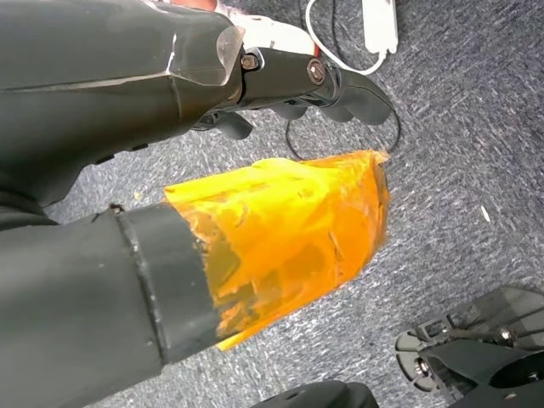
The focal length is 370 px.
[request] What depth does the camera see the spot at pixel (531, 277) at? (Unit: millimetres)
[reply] It's 452 mm away.
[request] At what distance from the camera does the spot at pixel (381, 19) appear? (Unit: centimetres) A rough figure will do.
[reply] About 57 cm from the camera.
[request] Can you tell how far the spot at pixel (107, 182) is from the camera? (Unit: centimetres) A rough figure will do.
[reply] Close to 101 cm.
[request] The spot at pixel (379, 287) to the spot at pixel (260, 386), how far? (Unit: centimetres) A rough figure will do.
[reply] I get 31 cm.
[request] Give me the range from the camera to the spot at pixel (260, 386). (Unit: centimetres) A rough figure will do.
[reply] I'd say 69 cm.
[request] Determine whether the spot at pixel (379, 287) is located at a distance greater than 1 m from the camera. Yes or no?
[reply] No.
